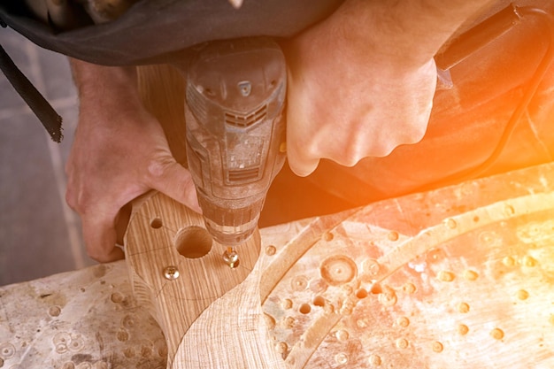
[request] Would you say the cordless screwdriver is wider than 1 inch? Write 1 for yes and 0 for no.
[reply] 1
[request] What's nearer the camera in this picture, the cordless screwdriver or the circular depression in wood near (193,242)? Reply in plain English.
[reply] The cordless screwdriver, by the look of it.
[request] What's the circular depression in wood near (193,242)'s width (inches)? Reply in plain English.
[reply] Best guess: 1.4 inches.
